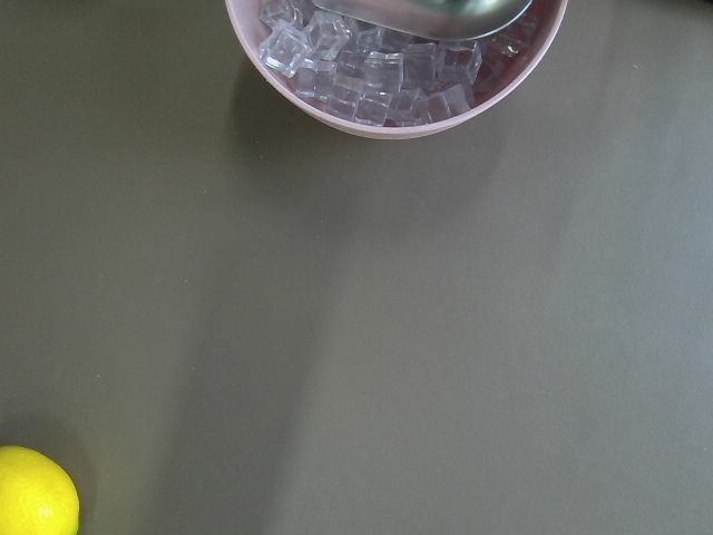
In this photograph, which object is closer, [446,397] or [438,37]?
[438,37]

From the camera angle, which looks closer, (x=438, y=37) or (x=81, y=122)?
(x=438, y=37)

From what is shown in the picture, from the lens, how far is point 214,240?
384mm

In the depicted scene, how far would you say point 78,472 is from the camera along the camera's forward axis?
0.38 m

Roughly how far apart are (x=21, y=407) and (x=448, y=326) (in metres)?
0.32

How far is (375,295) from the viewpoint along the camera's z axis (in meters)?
0.38

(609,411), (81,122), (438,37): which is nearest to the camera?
(438,37)

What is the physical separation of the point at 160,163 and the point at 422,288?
0.22 m

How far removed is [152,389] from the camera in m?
0.38

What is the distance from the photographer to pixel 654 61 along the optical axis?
382mm

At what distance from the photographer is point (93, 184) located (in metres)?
0.39

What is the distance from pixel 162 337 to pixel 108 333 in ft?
0.13

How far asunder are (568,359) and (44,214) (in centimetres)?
40.4

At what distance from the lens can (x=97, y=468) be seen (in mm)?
377

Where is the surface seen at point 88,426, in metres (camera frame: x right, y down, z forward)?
(-0.198, 0.118, 0.379)

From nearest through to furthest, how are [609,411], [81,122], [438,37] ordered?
[438,37], [609,411], [81,122]

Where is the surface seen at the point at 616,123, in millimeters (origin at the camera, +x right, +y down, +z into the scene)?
(191, -105, 380)

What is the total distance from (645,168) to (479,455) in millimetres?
241

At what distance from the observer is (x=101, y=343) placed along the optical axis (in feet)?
1.25

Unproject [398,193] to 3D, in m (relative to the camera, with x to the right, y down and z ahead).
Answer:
(0.030, -0.054, 0.382)

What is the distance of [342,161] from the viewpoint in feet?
1.26

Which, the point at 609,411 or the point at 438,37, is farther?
the point at 609,411

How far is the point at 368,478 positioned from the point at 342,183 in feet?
0.71
